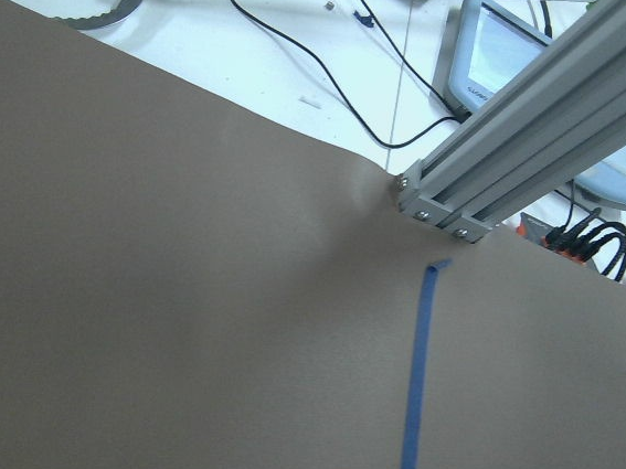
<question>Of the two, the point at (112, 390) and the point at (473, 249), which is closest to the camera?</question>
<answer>the point at (112, 390)</answer>
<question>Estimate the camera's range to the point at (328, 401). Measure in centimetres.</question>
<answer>around 27.7 cm</answer>
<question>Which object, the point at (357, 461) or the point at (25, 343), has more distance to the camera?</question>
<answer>the point at (357, 461)</answer>
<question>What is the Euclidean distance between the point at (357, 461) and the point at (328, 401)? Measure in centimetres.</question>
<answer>around 3.4 cm</answer>
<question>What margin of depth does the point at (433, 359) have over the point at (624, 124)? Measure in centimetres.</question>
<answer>around 6.3 cm</answer>
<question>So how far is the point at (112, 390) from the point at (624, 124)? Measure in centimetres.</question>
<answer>around 27.8 cm</answer>
